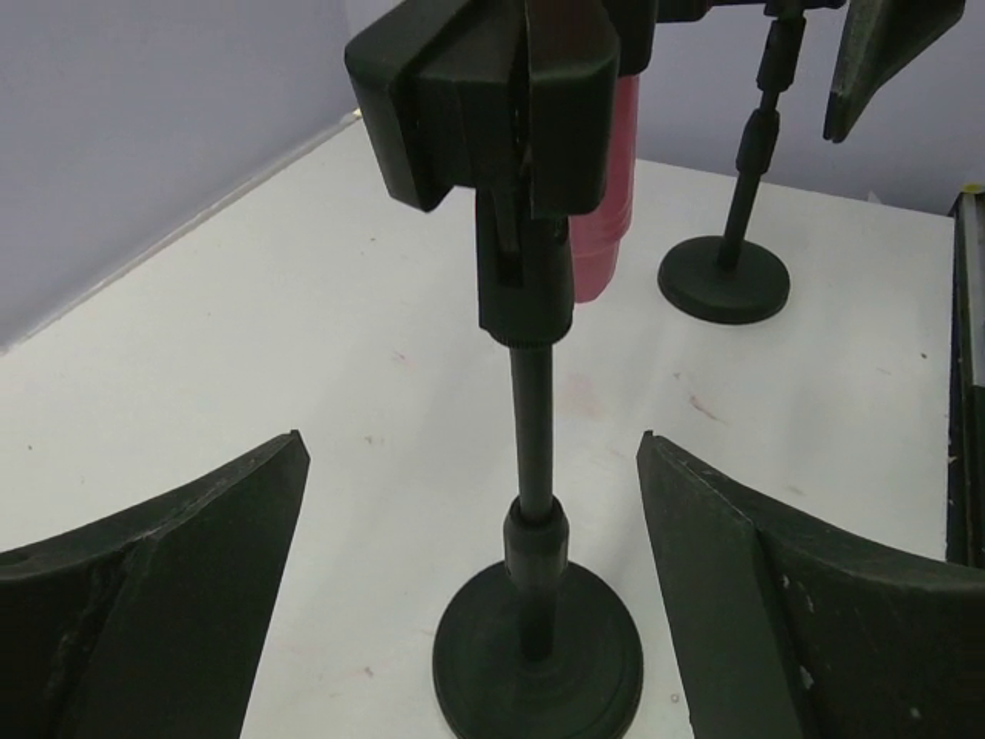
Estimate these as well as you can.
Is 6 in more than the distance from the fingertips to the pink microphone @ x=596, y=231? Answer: yes
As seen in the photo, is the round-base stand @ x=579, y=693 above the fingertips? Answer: no
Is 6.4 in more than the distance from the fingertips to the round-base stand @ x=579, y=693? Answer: no
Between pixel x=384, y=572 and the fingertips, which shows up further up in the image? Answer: the fingertips
